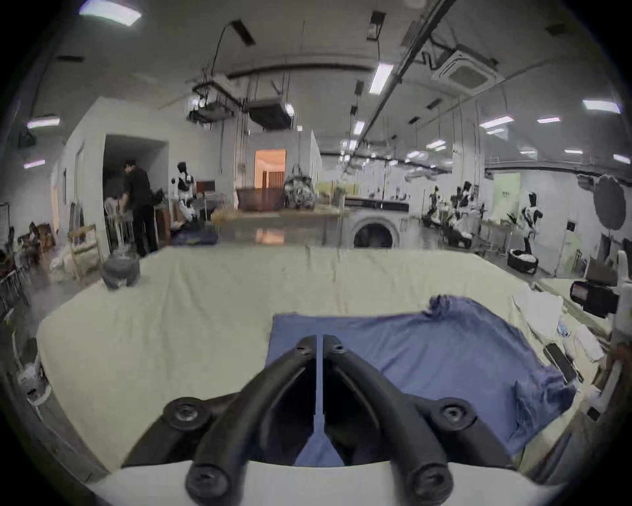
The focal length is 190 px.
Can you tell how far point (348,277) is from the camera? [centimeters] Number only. 67.0
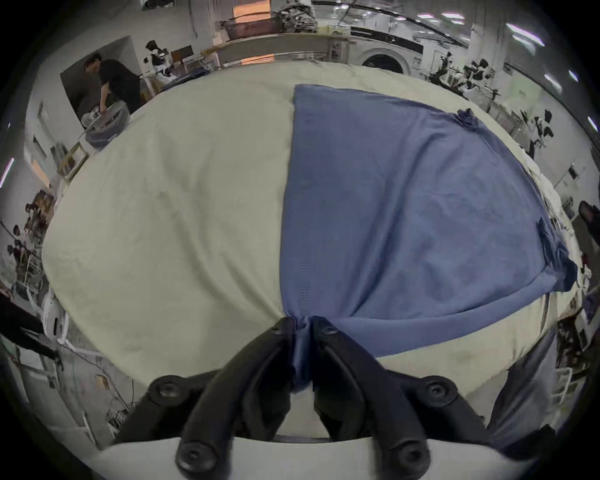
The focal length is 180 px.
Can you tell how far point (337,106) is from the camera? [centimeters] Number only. 23.4
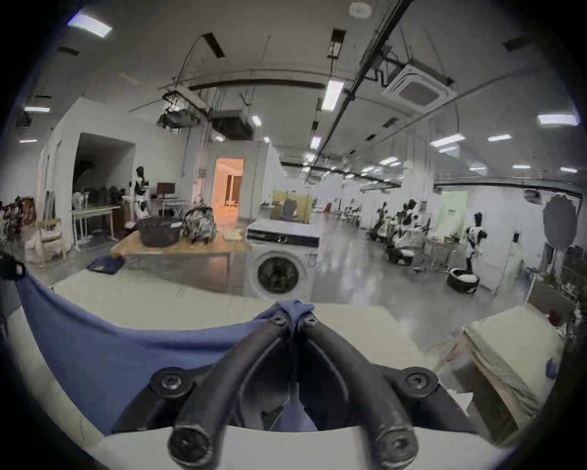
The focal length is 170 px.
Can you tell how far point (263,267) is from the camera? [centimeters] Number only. 142.1
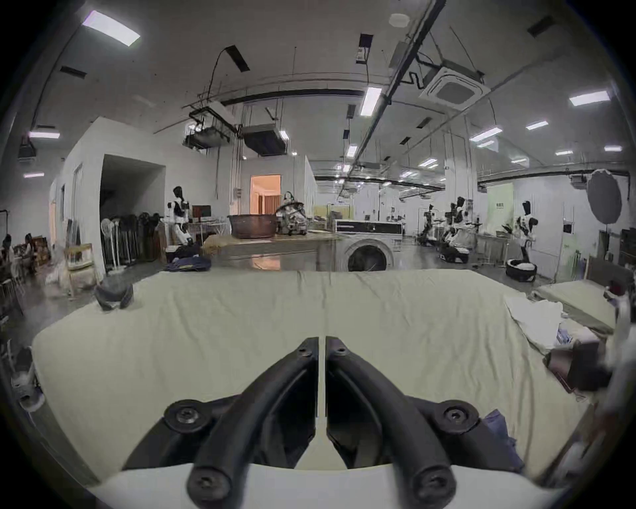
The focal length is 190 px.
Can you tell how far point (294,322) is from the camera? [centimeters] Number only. 52.3
